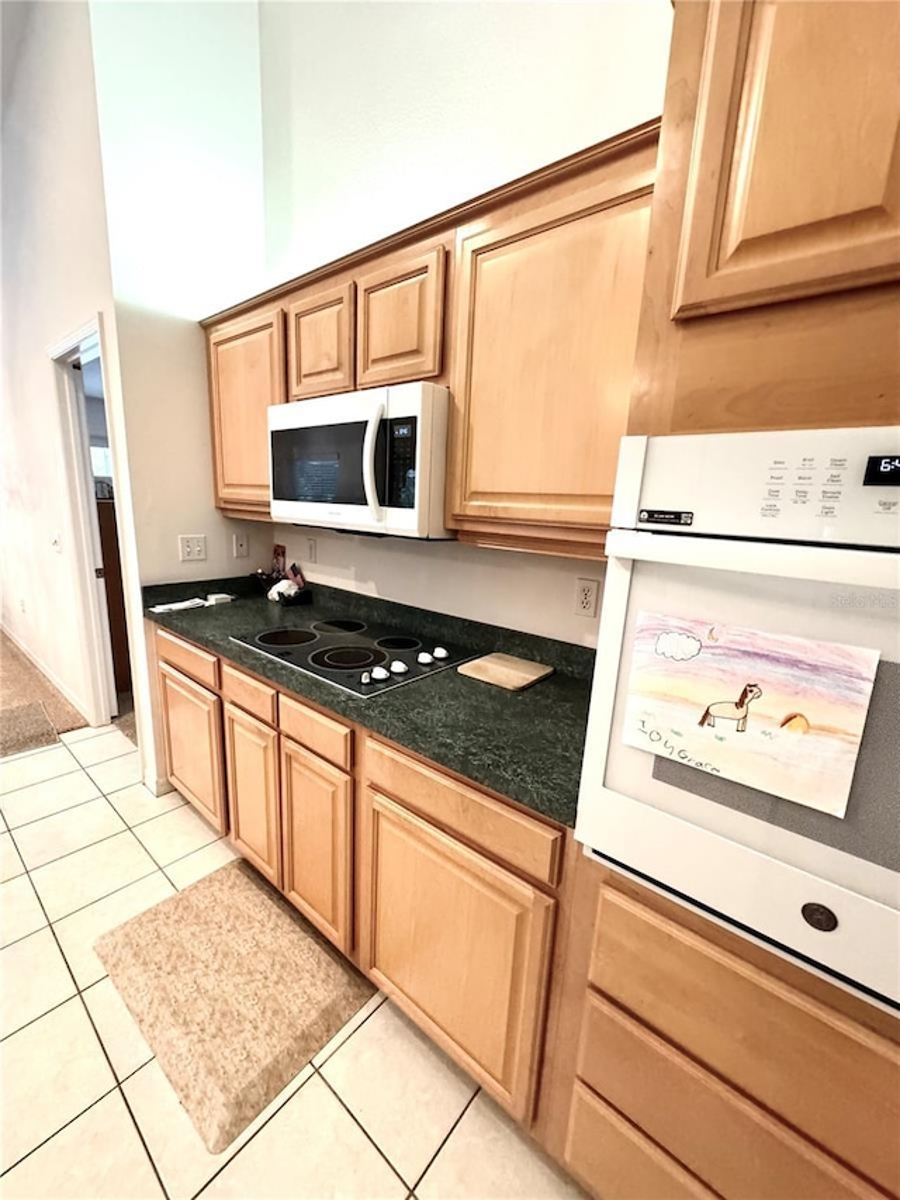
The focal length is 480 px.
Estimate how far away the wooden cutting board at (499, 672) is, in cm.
148.4
